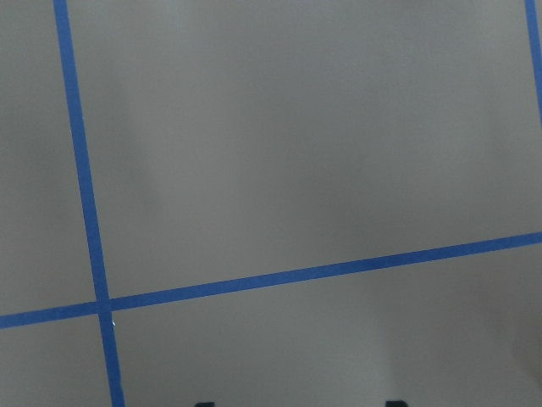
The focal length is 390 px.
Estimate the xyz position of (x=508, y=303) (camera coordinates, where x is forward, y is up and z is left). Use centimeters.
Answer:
(35.0, -8.8, -21.2)

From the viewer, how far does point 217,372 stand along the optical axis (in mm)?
324

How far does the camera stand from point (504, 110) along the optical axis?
0.35m

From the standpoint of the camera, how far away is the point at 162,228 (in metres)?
0.32

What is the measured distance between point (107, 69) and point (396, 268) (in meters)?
0.29

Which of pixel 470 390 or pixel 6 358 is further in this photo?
pixel 470 390

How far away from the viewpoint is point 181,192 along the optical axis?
31.9 cm

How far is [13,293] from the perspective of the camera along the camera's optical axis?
0.31 metres

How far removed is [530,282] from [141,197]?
0.35 meters

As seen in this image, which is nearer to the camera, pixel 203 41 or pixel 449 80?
pixel 203 41

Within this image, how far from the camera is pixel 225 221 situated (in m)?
0.32

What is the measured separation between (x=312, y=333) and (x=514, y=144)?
244 mm

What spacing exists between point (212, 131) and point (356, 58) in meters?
0.14

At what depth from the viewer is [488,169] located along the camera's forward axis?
0.35 metres

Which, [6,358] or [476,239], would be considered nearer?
[6,358]

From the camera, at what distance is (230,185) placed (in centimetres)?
32.4

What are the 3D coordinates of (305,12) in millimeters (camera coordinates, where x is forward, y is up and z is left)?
(328, 161, -29)

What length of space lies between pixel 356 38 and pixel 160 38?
162 mm

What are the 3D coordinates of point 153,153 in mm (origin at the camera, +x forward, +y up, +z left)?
(317, 41, 94)

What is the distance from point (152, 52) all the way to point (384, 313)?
29.0 cm

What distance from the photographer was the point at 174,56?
0.32 metres
